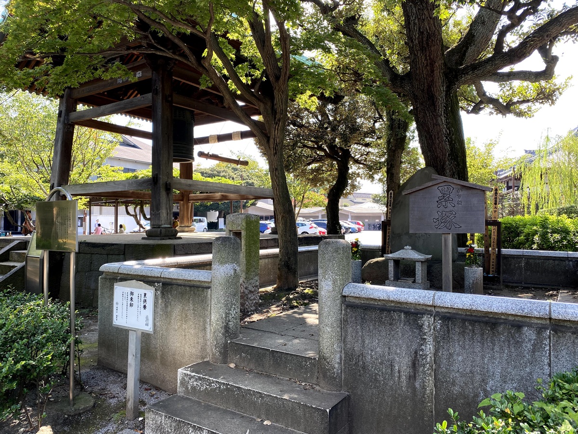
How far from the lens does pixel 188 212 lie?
51.6ft

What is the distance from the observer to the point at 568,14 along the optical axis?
299 inches

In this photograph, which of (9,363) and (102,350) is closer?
(9,363)

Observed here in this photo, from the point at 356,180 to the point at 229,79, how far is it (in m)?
13.6

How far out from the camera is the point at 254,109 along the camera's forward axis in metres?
12.2

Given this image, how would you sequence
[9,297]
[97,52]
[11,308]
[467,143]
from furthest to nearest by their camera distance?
1. [467,143]
2. [97,52]
3. [9,297]
4. [11,308]

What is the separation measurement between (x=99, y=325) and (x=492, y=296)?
548 centimetres

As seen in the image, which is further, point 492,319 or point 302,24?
point 302,24

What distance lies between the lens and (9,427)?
4270 millimetres

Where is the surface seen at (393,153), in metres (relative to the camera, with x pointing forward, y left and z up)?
(14.58, -3.98, 2.44)

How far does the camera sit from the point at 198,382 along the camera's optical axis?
4117 mm

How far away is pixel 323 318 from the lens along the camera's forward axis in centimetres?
381

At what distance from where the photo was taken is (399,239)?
861cm

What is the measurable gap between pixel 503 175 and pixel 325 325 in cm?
4307

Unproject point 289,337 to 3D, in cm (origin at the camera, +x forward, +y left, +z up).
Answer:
(470, -1, -148)

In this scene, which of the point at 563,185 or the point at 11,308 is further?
the point at 563,185

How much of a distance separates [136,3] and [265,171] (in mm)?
19782

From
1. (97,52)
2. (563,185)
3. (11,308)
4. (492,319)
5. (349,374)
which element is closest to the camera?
(492,319)

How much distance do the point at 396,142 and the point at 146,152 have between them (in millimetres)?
28672

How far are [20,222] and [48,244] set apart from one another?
1296 inches

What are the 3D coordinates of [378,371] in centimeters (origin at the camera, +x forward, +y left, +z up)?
(350, -82, -141)

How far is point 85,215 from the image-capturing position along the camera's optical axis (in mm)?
24844

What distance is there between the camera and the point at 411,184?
8.25 metres
